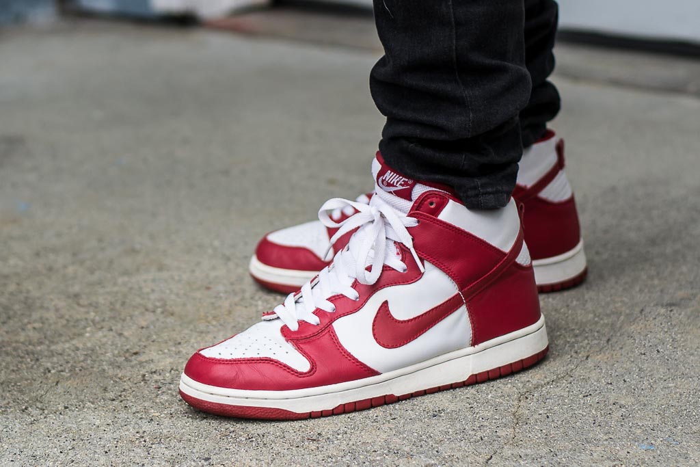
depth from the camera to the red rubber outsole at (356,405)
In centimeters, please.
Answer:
About 93.6 centimeters.
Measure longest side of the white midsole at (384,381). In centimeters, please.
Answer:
About 29.4 centimeters.
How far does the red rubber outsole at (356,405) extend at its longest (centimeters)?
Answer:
About 27.7 centimeters.
